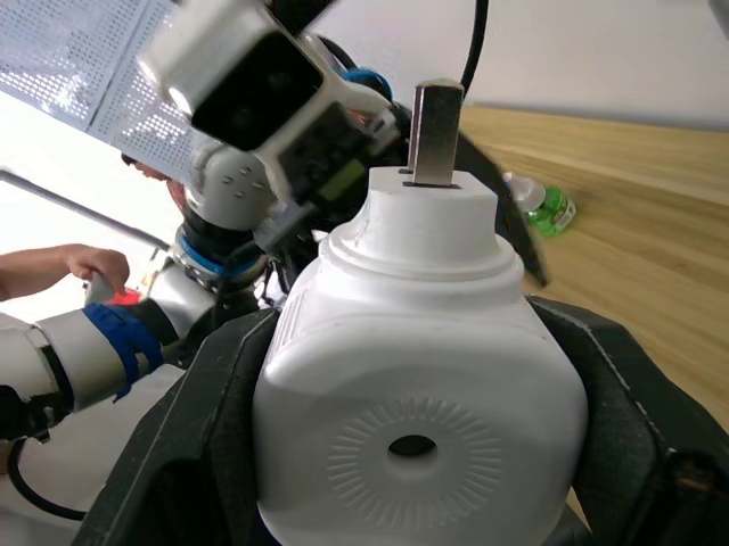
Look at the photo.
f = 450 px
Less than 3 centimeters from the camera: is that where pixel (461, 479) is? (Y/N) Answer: N.
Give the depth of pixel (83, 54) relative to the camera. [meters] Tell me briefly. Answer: The depth of pixel (83, 54) is 1.065 meters.
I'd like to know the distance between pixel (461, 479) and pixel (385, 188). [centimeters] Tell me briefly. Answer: The distance separating pixel (461, 479) and pixel (385, 188) is roughly 5.1 centimeters.
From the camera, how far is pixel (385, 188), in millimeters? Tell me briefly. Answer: In camera coordinates, pixel (385, 188) has a depth of 75 millimeters.
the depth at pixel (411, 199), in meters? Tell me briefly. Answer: Along the camera's viewing axis, pixel (411, 199) is 0.070 meters out.
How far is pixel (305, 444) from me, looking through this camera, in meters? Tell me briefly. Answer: Looking through the camera, pixel (305, 444) is about 0.071 meters away.
